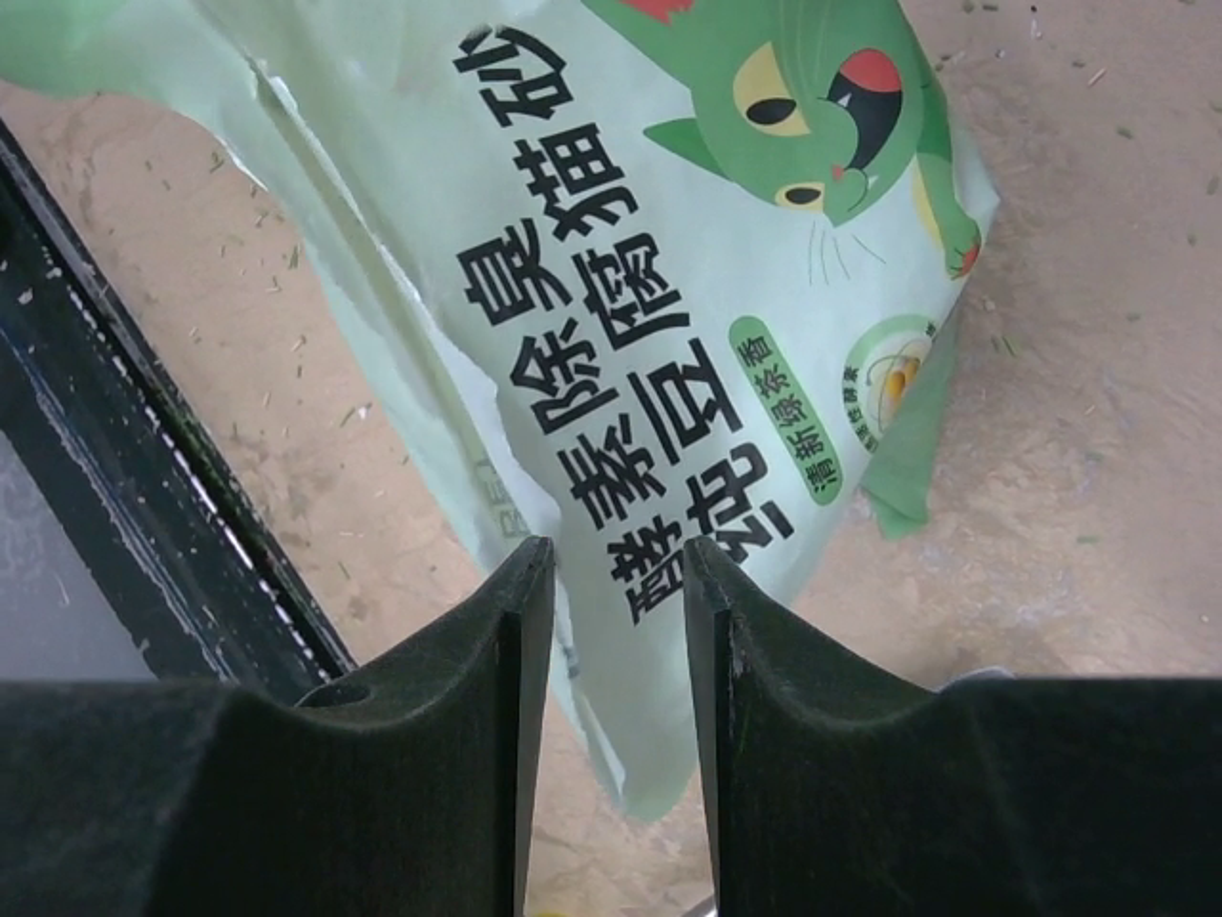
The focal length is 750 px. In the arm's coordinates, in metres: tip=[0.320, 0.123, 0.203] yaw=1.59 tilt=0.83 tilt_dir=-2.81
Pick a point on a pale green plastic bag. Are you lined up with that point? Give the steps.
Pale green plastic bag: at (753, 247)
Where the gripper would land if lowered vertically: (675, 512)
Offset right in the picture ≈ 0.014 m
Offset up in the picture ≈ 0.069 m
Picture right, in the arm's axes = (cos(yaw), sin(yaw)) = (cos(1.59), sin(1.59)) = (-0.019, 1.000)
Picture up, in the arm's axes = (-sin(yaw), cos(yaw)) = (-1.000, -0.019)
Move = offset right × picture right + offset up × picture up = 0.014 × (-0.019, 1.000) + 0.069 × (-1.000, -0.019) = (-0.069, 0.013) m
Target = tip + move = (0.320, 0.123) + (-0.069, 0.013) = (0.251, 0.136) m
Length of the move = √((-0.069)² + 0.013²) = 0.070 m
Lined up (within 0.02 m)? 0.070 ≥ 0.02, so no
